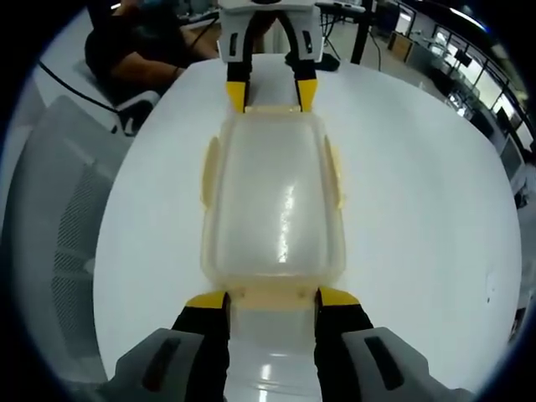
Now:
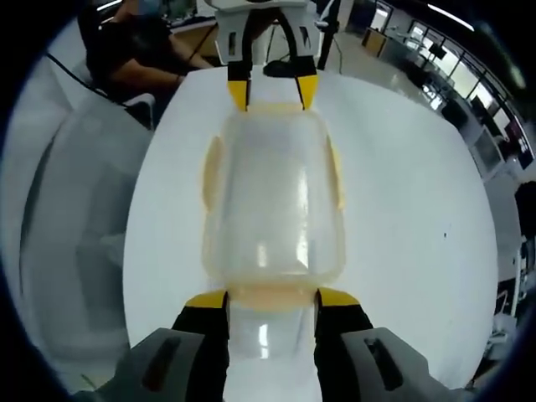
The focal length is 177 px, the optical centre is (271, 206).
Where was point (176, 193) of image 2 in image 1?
[139, 252]
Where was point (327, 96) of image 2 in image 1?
[375, 100]
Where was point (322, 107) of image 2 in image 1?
[371, 116]
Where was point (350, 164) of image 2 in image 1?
[413, 219]
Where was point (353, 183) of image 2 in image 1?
[414, 255]
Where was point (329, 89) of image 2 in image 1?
[375, 90]
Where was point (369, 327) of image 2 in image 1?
on the gripper
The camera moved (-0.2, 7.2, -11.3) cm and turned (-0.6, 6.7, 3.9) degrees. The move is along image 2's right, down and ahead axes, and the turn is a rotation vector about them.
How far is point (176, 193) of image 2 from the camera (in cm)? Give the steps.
Match in image 1: (139, 252)
Lens distortion: too large to triangulate
Depth ≈ 23.0 cm
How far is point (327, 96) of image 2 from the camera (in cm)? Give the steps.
Match in image 1: (375, 100)
Lens distortion: too large to triangulate
Depth ≈ 33.9 cm
